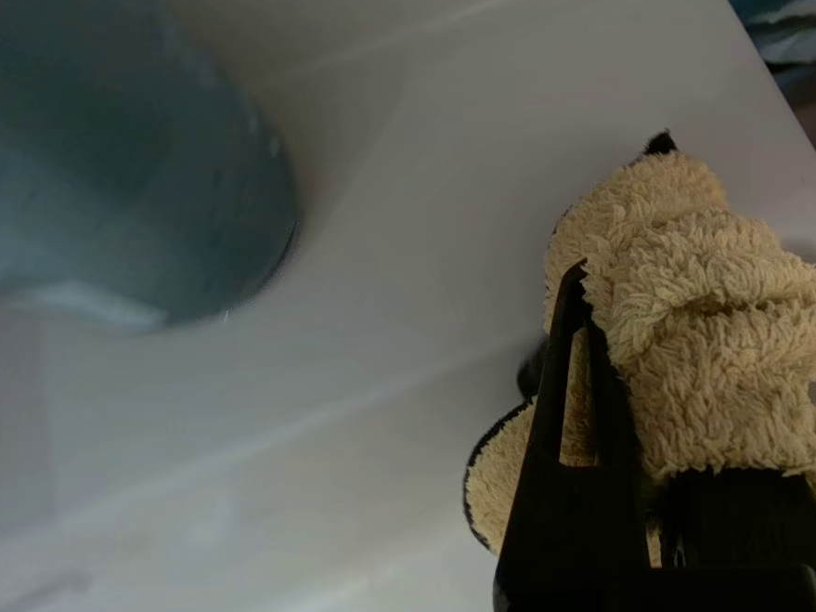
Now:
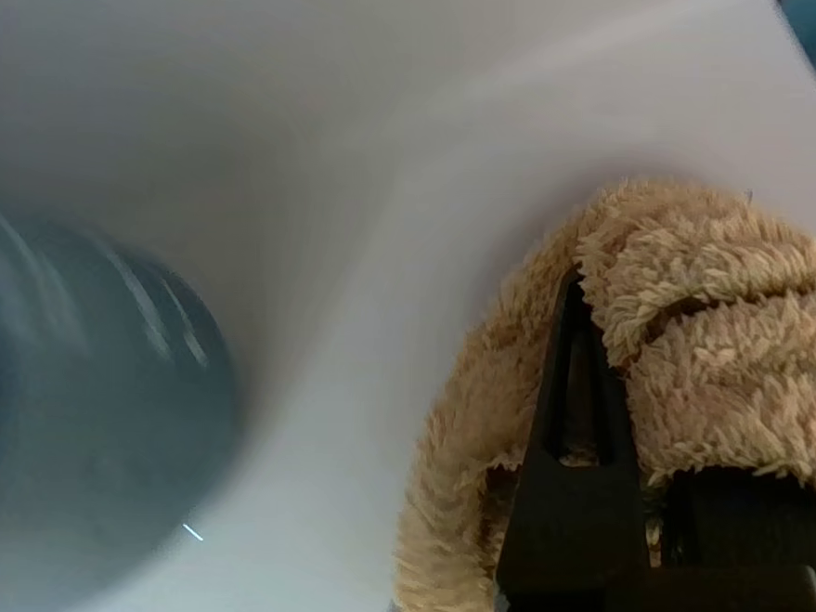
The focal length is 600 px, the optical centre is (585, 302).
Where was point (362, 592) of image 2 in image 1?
[395, 339]
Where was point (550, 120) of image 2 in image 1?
[546, 27]
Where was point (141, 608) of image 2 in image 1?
[240, 344]
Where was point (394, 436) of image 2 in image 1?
[424, 235]
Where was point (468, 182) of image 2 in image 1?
[486, 67]
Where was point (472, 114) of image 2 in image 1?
[491, 21]
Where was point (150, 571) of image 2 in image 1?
[248, 319]
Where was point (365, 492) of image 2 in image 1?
[401, 272]
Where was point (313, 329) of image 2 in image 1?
[371, 161]
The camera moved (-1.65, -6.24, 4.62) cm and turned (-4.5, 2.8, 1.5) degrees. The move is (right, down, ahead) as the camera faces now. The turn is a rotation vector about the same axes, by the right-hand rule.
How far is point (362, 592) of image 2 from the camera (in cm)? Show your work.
Match in image 1: (395, 339)
Lens distortion: small
With the camera's turn undone = (395, 339) rotated by (4.5, -2.8, -1.5) degrees = (363, 297)
Parallax in y = 297 - 592 = -295 px
Pixels from centre = 297 - 302 = -5 px
Depth = (focal length · move down - pixels from centre · move ahead) / parallax = (600 · (-6.24) - (-5) · 4.62) / (-295) = (-3744 - (-23.1)) / (-295) = -3720.9 / (-295) = 12.6 cm
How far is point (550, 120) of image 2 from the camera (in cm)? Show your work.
Match in image 1: (546, 27)
Lens distortion: small
With the camera's turn undone = (546, 27) rotated by (4.5, -2.8, -1.5) degrees = (506, -32)
Parallax in y = -32 - 120 = -152 px
Pixels from centre = -32 - 302 = -334 px
Depth = (focal length · move down - pixels from centre · move ahead) / parallax = (600 · (-6.24) - (-334) · 4.62) / (-152) = (-3744 - (-1543.08)) / (-152) = -2200.92 / (-152) = 14.5 cm
